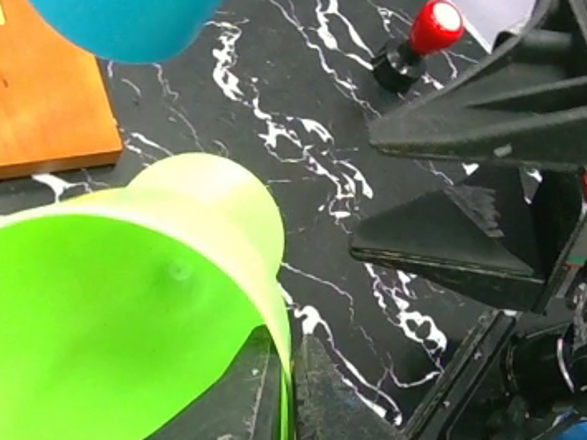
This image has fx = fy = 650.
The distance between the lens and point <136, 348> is 7 inches.
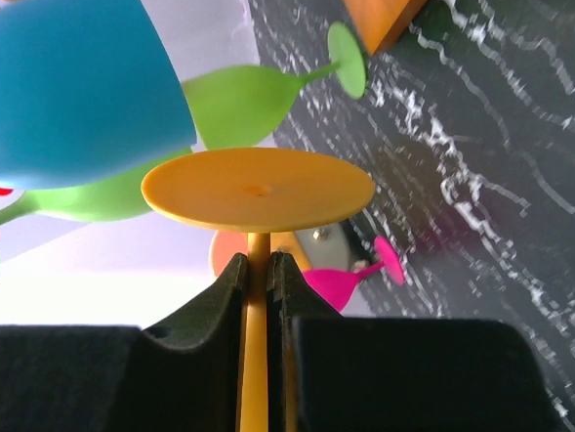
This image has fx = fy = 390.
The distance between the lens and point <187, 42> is 28 inches.
